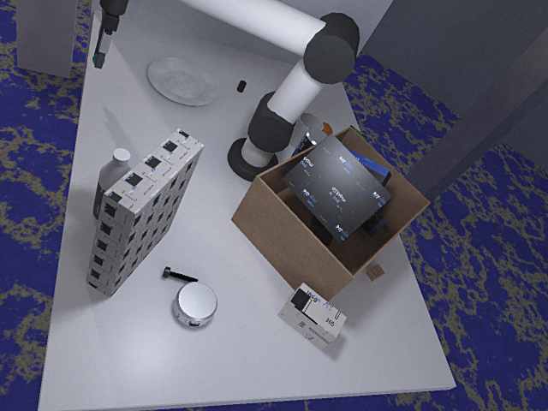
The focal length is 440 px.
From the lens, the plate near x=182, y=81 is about 1320 millimetres away.
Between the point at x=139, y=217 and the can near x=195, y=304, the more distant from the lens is the can near x=195, y=304.
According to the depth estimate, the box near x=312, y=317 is 926 millimetres from the camera.
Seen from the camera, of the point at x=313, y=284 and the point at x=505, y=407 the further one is the point at x=505, y=407.
